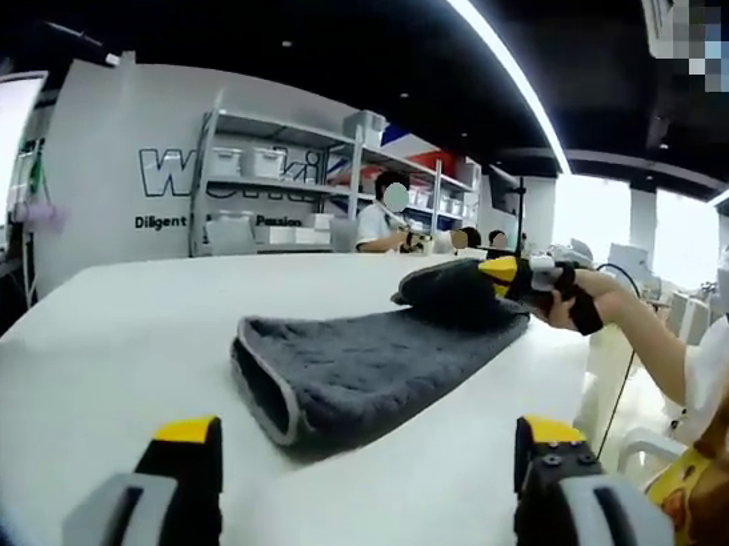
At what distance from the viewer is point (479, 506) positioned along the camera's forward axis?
107mm

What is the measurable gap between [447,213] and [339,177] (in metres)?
1.74

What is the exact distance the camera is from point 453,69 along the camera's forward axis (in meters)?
2.40

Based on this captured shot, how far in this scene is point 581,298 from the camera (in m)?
0.28

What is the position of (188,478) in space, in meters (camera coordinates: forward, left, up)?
(0.054, 0.055, -0.059)

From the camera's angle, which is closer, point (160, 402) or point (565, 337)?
point (160, 402)

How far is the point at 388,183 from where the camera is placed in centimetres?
192.1

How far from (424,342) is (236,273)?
23.74 inches

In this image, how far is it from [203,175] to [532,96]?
3327 millimetres

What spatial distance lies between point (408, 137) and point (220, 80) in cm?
287.5

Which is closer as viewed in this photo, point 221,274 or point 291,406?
point 291,406

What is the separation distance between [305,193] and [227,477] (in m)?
3.15

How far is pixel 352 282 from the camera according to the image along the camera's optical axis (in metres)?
0.71

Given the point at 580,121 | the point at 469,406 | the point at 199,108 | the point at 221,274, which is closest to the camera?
the point at 469,406

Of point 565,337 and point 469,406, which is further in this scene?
point 565,337

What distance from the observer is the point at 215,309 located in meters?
0.42

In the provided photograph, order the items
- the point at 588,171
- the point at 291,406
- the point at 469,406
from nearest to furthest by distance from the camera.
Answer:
the point at 291,406 → the point at 469,406 → the point at 588,171

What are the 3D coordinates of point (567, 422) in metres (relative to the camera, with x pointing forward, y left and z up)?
(0.172, -0.177, -0.129)

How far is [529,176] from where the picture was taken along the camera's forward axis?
4.93 meters

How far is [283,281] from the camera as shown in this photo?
0.67m

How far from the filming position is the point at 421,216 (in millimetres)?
3850

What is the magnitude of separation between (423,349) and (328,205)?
3078 millimetres

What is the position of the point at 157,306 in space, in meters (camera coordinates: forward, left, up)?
(0.396, 0.367, -0.051)
